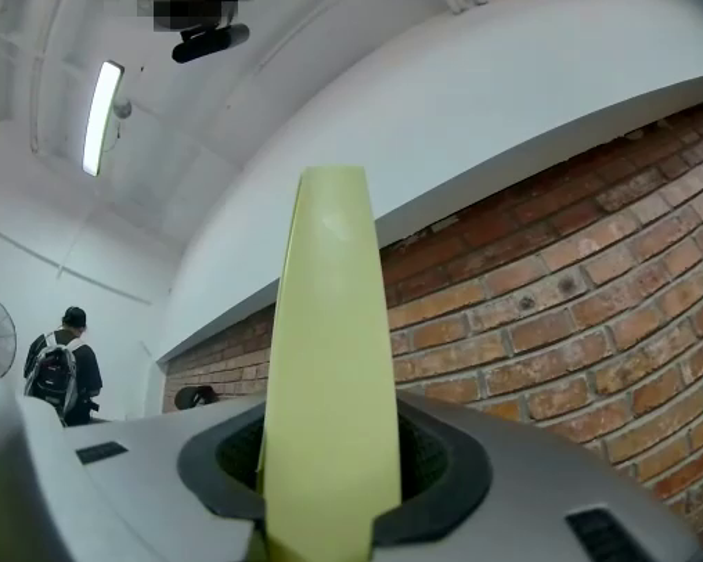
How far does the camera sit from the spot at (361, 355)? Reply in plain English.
The spot at (361, 355) lies at roughly 7.4cm from the camera.

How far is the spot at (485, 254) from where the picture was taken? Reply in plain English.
From the viewpoint of this photo, the spot at (485, 254) is 39.9cm away.

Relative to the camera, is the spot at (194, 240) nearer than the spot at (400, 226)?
No

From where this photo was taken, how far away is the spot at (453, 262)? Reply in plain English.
The camera is separated from the spot at (453, 262) by 43.5cm.

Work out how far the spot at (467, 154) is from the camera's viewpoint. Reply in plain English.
Looking through the camera, the spot at (467, 154) is about 35.6cm away.

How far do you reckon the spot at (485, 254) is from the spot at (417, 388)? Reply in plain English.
The Euclidean distance from the spot at (485, 254) to the spot at (417, 388) measures 30.6cm.

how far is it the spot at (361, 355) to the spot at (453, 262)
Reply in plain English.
The 3D distance between the spot at (361, 355) and the spot at (453, 262) comes to 42.8cm.

